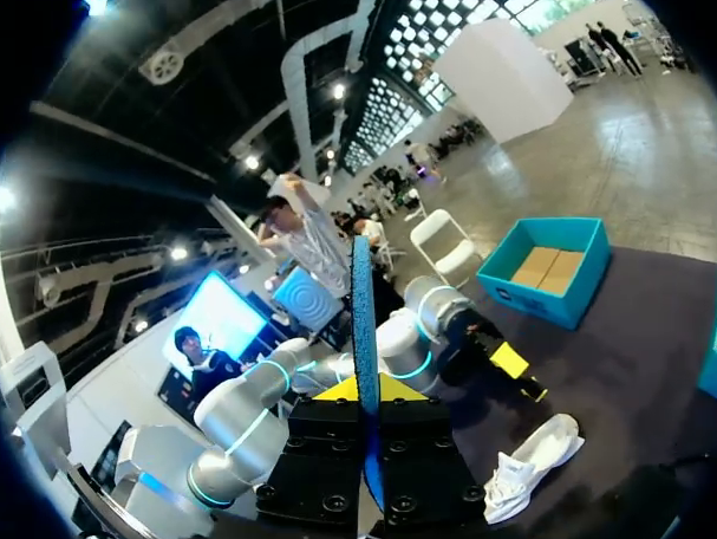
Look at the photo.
The z-distance from the camera to the surface at (251, 138) is 5.59 metres.
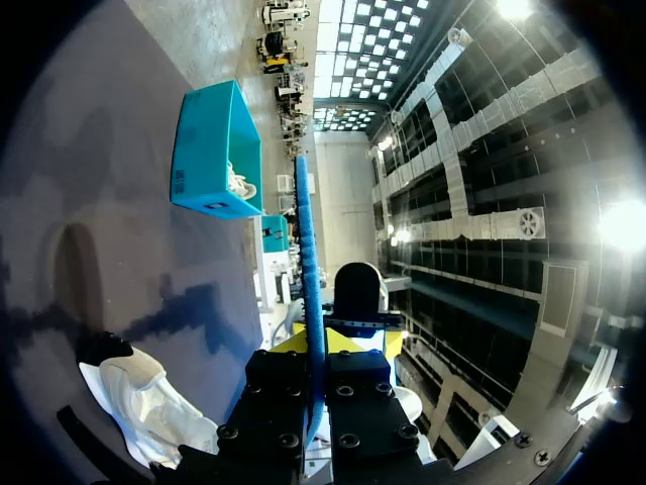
The z-distance from the camera to the surface at (403, 263) is 7.96 metres.
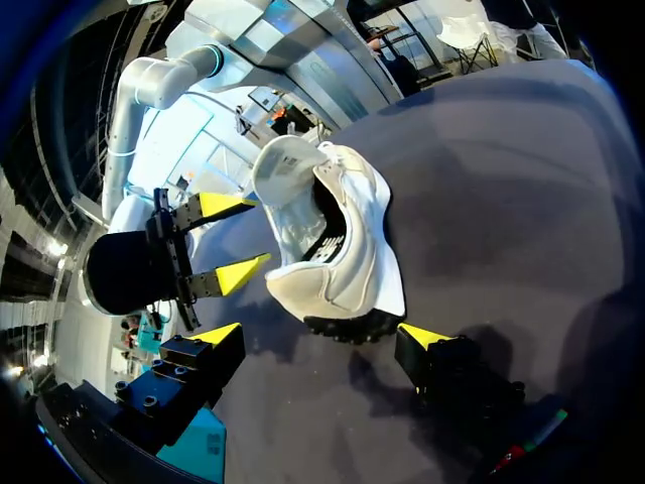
The z-distance from the camera to the surface at (212, 184) is 3.21 metres.
